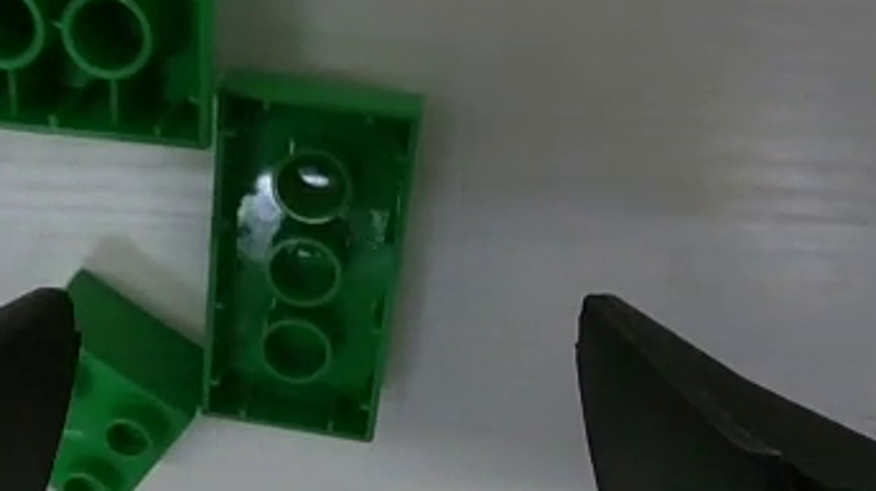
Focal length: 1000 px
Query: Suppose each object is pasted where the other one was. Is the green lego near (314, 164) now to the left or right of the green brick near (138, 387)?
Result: Left
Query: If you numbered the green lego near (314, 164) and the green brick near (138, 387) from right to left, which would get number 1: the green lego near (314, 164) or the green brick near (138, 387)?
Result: The green lego
